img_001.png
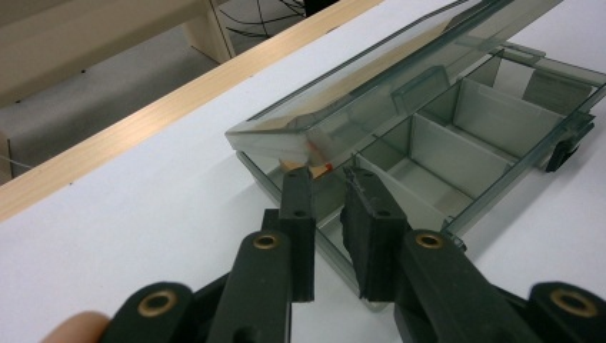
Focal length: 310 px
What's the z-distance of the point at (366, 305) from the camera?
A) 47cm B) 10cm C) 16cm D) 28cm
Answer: C)
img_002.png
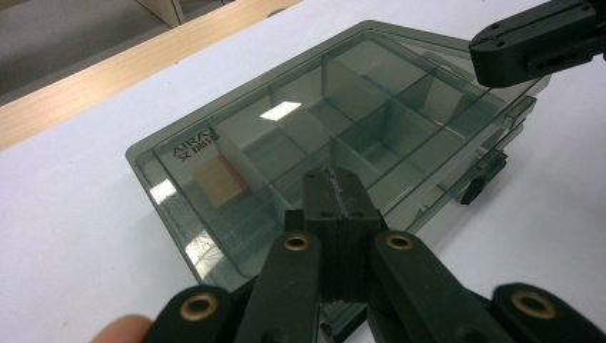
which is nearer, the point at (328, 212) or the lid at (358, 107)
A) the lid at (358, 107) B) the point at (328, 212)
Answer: B)
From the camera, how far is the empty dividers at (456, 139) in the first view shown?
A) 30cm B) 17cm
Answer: B)
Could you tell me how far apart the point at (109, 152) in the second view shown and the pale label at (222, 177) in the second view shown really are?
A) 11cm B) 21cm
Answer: A)
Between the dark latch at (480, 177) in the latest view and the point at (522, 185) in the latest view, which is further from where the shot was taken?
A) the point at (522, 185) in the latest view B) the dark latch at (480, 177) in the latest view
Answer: A)
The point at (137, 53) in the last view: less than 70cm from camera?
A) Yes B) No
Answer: A)
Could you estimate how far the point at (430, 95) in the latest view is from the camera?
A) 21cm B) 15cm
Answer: A)
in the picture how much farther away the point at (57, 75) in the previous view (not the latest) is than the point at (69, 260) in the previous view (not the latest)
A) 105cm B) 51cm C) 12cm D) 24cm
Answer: A)
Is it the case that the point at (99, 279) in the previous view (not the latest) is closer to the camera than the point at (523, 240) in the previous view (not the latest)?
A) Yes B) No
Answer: B)
